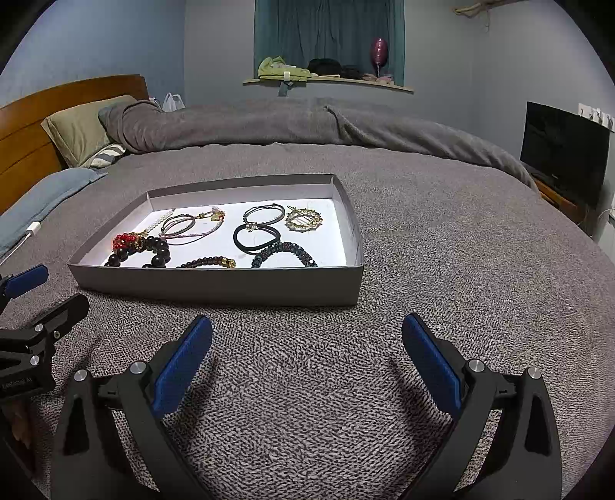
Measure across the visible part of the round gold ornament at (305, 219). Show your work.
Actual size ~ 4.1 cm
Endpoints: (286, 216), (322, 223)
Size in the image = sqrt((322 - 286)**2 + (223 - 216)**2) = 37 px
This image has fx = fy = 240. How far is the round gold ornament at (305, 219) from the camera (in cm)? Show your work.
Depth = focal length * actual size / size in the image = 240 * 4.1 / 37 = 26.6 cm
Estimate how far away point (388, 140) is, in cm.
63.0
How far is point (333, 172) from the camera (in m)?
0.43
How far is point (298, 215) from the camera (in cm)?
27.6
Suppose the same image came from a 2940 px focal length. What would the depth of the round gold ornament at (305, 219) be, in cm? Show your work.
Depth = focal length * actual size / size in the image = 2940 * 4.1 / 37 = 325.8 cm
